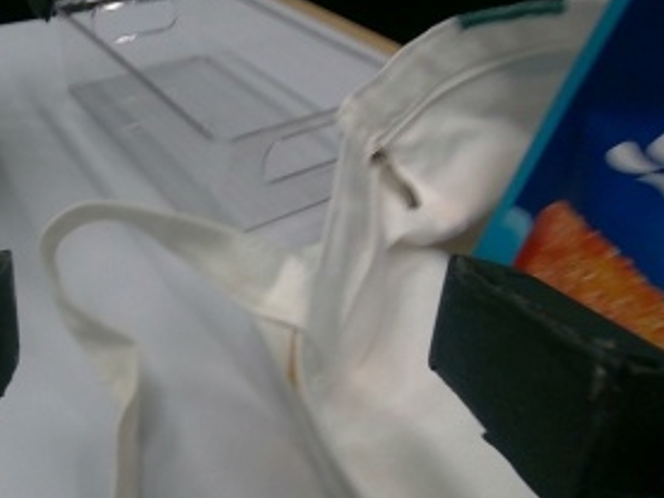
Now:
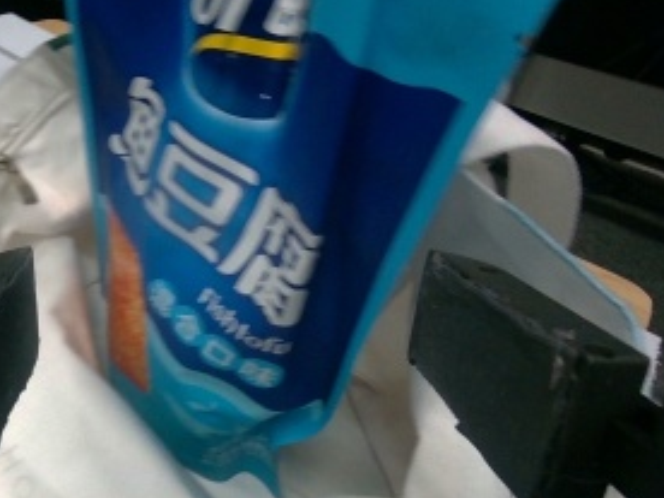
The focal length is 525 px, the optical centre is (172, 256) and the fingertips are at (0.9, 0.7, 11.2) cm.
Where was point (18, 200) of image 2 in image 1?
[398, 202]
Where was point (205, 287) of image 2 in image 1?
out of view
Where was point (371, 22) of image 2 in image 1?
out of view
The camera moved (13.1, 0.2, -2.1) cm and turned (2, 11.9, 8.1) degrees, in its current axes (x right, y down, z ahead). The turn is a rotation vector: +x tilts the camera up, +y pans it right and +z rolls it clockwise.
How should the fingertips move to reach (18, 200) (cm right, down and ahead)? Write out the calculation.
In image 1: (398, 202)
Lens distortion: small
Without the rotation = (398, 202) rotated by (-2, -11.9, -8.1) degrees = (270, 201)
Parallax in x = 270 − 18 = 252 px
Pixels from centre = 270 − 172 = 98 px
Depth = (focal length × move right − pixels from centre × move ahead) ÷ parallax = (525 × 13.1 − 98 × (-2.1)) ÷ 252 = (6877.5 − (-205.8)) ÷ 252 = 7083.3 ÷ 252 = 28.1 cm
Right of the camera = (x − centre x) × depth ÷ focal length = (18 − 172) × 28.1 ÷ 525 = -8.2 cm
Down from the camera = (y − centre y) × depth ÷ focal length = (200 − 256) × 28.1 ÷ 525 = -3.0 cm
From the fingertips = (right, down, depth) − fingertips = (-8.2, -3.0, 28.1) − (0.9, 0.7, 11.2) = (-9.1, -3.7, 16.9) cm
Between the fingers? no
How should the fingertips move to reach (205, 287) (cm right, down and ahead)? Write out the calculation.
In image 1: out of view, so can't triangulate
Depth by eye ≈ 17.7 cm
Right of the camera = (x − centre x) × depth ÷ focal length = (205 − 172) × 17.7 ÷ 525 = 1.1 cm
Down from the camera = (y − centre y) × depth ÷ focal length = (287 − 256) × 17.7 ÷ 525 = 1.0 cm
From the fingertips = (right, down, depth) − fingertips = (1.1, 1.0, 17.7) − (0.9, 0.7, 11.2) = (0.2, 0.3, 6.5) cm
Between the fingers? no
